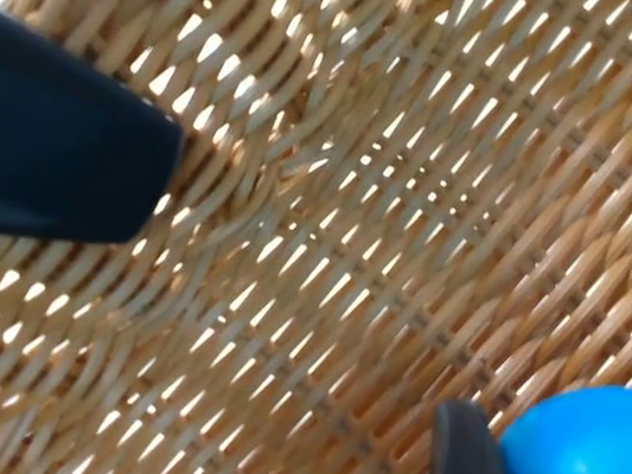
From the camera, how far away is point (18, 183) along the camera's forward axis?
0.111m

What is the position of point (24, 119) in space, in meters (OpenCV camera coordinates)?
(-0.042, -0.017, 0.106)

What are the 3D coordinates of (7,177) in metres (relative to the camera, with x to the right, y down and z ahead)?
(-0.045, -0.009, 0.109)

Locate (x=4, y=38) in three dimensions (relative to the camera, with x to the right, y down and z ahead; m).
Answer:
(-0.042, -0.027, 0.101)

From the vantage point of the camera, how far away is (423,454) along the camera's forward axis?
0.164m

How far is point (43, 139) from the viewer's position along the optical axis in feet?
0.361

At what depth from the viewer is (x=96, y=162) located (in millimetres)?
120

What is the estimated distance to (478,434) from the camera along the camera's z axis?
0.103 meters

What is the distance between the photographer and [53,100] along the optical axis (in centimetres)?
10.8

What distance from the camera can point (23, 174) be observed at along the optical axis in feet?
0.363

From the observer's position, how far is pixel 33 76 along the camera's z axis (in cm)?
10.5

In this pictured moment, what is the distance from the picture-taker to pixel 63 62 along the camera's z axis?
0.357 feet
